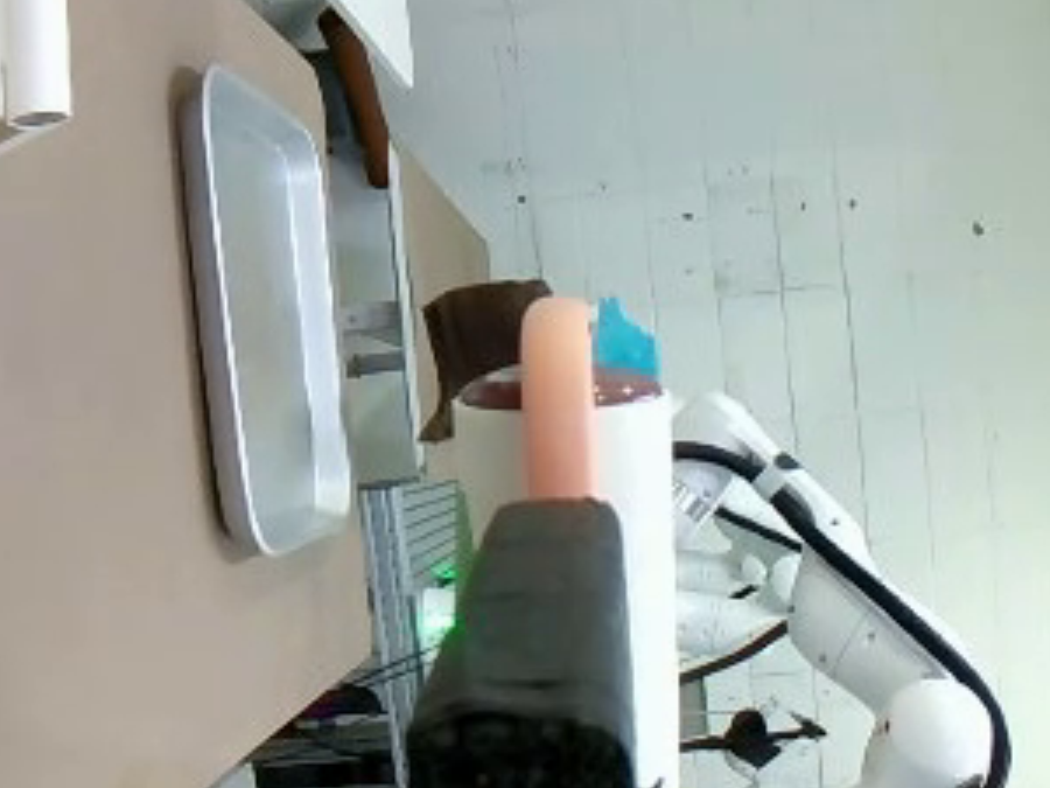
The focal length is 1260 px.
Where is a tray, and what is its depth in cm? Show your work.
Position in the image: (257, 197)
Endpoints: (245, 86), (288, 550)
Span in the image = √((288 - 245)² + (550 - 86)²) = 466 px
Actual span ≈ 36.9 cm
Distance = focal length × actual span / span in the image = 1260 × 36.9 / 466 = 99.8 cm
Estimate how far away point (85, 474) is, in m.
0.658
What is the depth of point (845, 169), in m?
4.008
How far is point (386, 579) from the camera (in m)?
2.359
